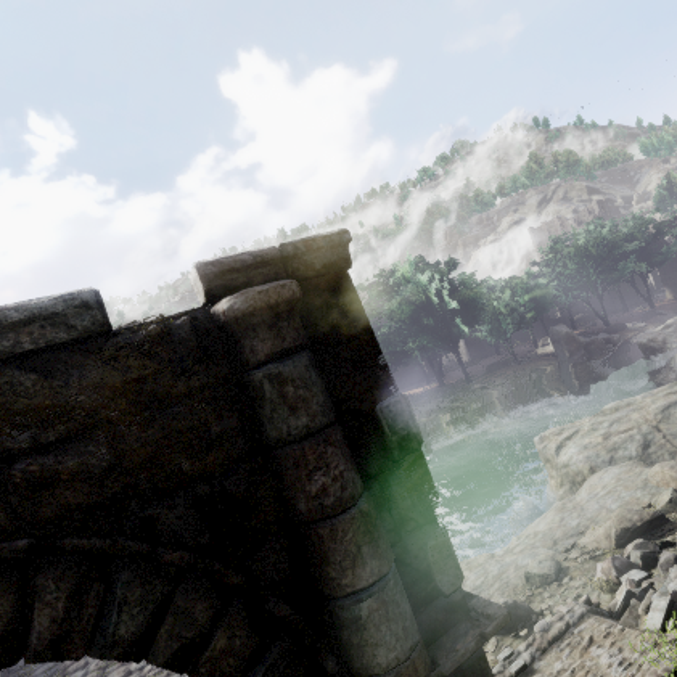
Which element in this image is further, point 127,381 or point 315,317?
point 315,317

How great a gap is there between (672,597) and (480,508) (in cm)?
1578

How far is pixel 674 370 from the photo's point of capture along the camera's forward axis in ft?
113

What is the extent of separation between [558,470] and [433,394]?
27817mm

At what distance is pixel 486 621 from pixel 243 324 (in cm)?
336

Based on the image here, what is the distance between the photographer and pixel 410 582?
4484mm

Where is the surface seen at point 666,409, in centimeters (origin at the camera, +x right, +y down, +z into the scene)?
(1095, 236, 1613)

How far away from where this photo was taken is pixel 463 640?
4.35 m

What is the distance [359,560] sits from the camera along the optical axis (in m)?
3.96

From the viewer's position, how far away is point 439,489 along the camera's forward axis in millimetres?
26300

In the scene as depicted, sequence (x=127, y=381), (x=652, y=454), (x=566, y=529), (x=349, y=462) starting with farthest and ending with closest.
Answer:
1. (x=652, y=454)
2. (x=566, y=529)
3. (x=349, y=462)
4. (x=127, y=381)

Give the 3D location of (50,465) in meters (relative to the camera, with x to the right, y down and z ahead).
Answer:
(-1.85, 0.83, 3.56)

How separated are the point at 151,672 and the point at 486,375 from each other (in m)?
39.9

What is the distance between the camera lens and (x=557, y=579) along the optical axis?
32.4 feet

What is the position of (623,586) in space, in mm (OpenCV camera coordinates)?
(4909, 4260, 8388)

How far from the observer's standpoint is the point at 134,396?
3.82 meters

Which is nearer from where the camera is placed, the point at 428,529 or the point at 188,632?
the point at 188,632

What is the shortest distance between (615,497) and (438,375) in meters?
35.4

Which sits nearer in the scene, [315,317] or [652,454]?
[315,317]

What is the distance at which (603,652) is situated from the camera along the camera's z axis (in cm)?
665

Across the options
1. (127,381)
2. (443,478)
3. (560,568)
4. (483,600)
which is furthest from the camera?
(443,478)

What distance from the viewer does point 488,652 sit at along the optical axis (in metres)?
8.54

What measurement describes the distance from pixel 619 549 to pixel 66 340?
10.9 meters
